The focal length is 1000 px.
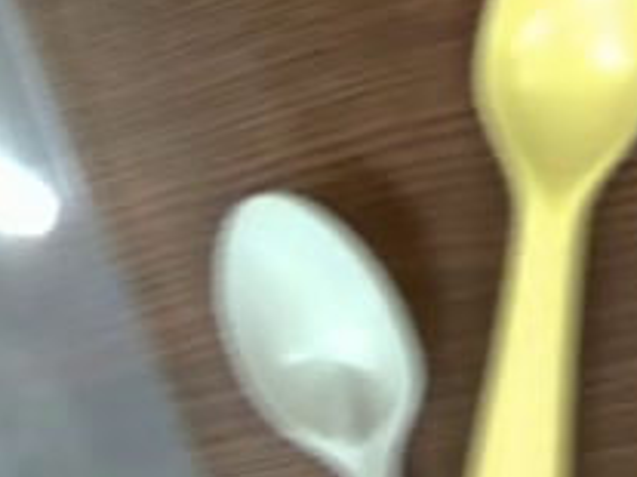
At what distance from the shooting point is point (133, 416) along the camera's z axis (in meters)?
0.236

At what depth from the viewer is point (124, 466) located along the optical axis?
0.789 feet

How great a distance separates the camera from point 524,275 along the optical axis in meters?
0.198

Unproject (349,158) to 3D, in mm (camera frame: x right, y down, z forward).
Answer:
(7, -17, 207)

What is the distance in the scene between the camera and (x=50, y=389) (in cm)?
24.0

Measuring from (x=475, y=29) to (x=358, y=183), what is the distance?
0.131ft

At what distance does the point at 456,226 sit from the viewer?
0.672 feet

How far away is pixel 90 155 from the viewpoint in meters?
0.221

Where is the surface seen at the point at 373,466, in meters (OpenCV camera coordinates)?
(0.012, 0.048, 0.220)

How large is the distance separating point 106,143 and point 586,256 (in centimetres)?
10.5

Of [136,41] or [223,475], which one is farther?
[223,475]

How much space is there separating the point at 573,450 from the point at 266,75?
0.101 metres

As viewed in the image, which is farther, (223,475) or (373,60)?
(223,475)

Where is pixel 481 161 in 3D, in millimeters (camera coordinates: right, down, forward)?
(33, -16, 200)

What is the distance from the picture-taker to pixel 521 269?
198 millimetres

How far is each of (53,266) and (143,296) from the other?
2.2 cm

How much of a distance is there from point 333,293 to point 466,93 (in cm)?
4.8

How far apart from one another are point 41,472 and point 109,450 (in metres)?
0.019

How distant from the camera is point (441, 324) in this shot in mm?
212

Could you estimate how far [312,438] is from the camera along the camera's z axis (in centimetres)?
21.9
